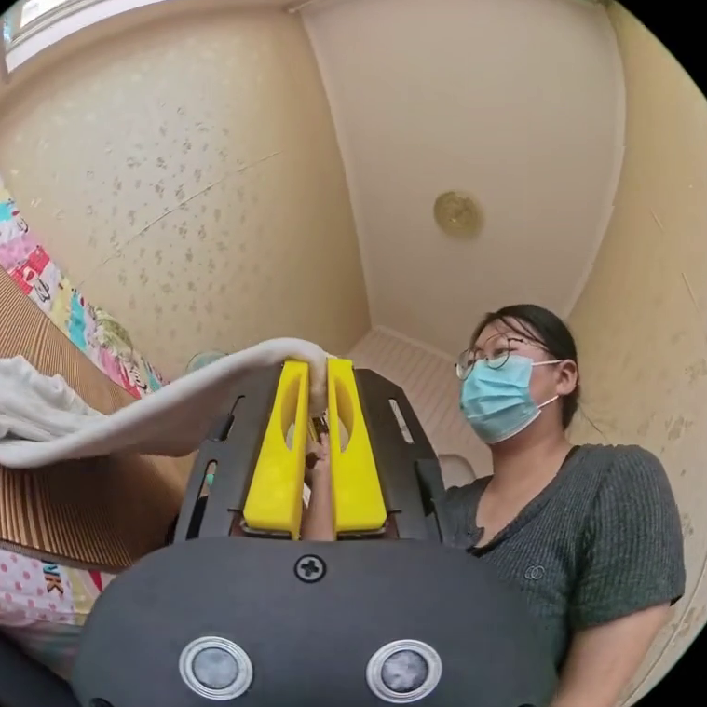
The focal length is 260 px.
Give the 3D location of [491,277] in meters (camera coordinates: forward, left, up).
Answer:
(2.291, -1.323, 0.725)

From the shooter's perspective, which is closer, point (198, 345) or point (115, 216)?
point (115, 216)

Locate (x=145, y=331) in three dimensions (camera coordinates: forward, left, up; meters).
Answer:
(1.545, 1.513, 0.181)

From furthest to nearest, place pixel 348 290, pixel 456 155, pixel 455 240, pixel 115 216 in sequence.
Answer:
pixel 348 290 > pixel 455 240 > pixel 456 155 > pixel 115 216

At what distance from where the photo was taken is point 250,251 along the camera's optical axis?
2016 millimetres

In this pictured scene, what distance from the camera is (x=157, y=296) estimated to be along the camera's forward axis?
1538 mm

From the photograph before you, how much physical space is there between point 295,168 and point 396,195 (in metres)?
0.950

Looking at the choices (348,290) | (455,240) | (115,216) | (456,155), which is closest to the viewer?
(115,216)

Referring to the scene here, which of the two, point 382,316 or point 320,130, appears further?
point 382,316

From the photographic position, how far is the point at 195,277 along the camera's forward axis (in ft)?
5.640

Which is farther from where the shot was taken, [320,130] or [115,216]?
[320,130]

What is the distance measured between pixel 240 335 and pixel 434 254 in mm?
2052

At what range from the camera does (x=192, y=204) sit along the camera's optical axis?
1.471 metres

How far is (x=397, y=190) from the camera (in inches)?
86.06

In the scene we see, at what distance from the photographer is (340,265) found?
9.628 ft

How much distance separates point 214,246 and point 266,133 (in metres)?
1.030

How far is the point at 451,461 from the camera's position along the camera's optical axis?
8.888 ft

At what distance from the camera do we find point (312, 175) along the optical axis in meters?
2.104

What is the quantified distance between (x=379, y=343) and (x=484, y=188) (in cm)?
255.4

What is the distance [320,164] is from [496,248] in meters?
1.760

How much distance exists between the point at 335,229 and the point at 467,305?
1623 millimetres

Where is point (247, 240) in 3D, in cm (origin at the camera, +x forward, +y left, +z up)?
(194.7, 85.5, 94.2)

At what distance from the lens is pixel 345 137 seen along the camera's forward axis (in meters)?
1.974
